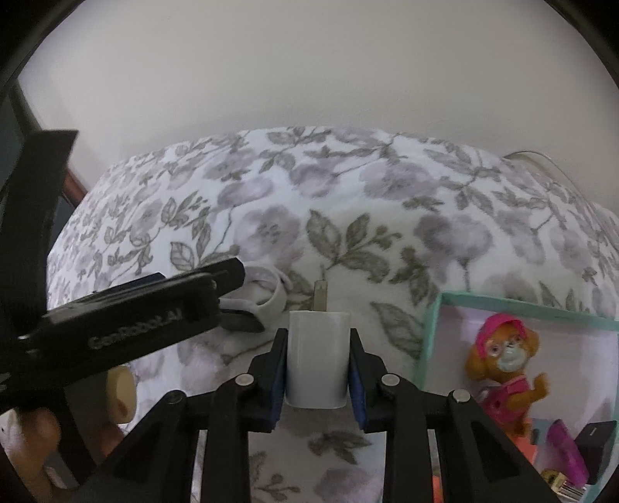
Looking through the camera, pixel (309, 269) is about 17.8 centimetres away.
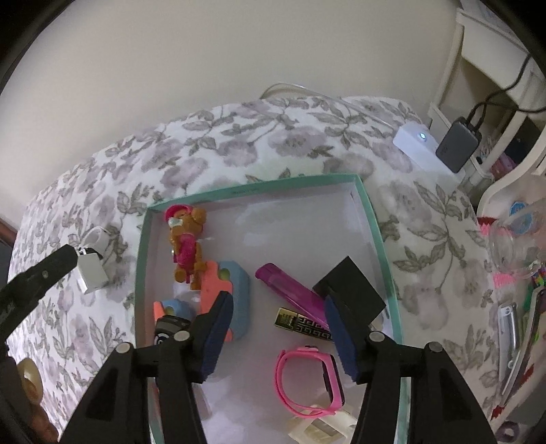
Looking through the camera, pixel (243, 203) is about 22.0 centimetres away.
